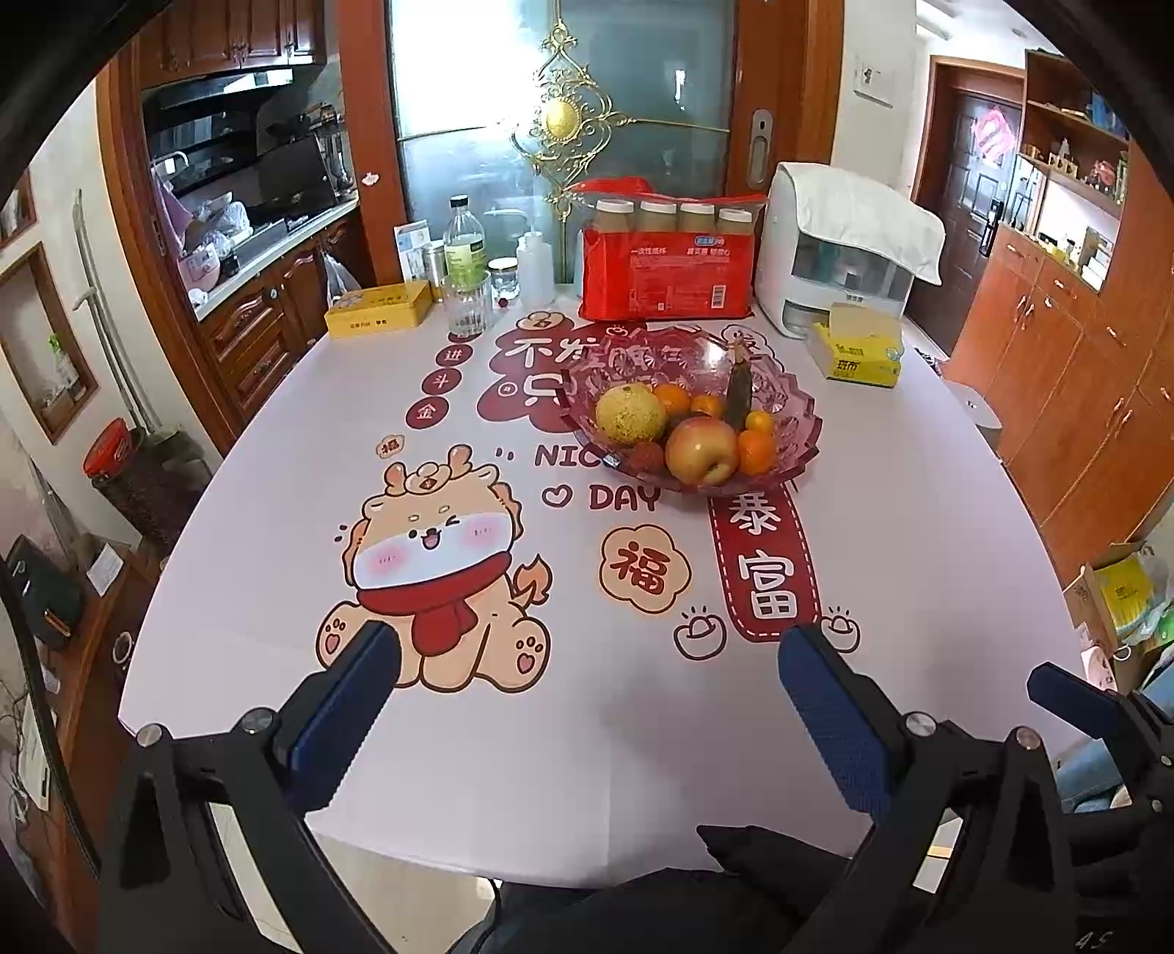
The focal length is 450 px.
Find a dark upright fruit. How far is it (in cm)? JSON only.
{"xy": [736, 393], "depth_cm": 47.2}
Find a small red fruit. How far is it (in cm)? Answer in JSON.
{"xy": [649, 456], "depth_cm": 40.1}
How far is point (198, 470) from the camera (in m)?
1.158
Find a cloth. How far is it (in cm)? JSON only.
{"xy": [856, 213], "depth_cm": 47.8}
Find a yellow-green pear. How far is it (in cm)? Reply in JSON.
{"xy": [629, 413], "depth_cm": 40.1}
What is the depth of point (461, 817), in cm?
25.2
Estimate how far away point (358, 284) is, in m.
1.875
